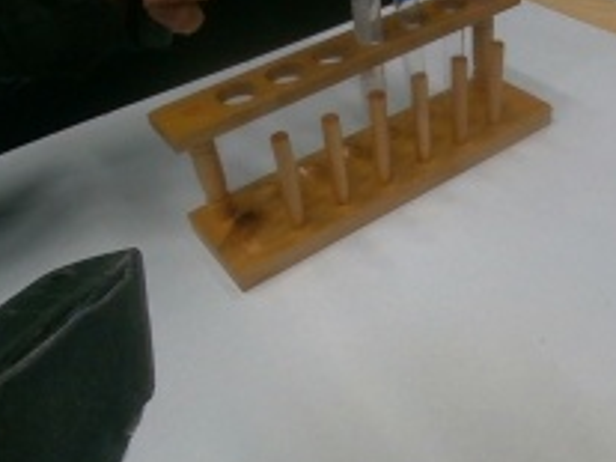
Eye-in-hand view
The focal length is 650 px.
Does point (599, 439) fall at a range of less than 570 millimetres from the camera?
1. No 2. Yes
2.
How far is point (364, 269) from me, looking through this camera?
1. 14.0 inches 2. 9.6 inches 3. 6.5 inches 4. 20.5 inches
1.
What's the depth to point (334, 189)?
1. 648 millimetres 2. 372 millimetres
2.
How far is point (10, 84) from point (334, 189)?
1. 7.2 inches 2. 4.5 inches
1.
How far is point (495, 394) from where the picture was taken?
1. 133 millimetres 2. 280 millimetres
2.
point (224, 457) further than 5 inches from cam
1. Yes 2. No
1.
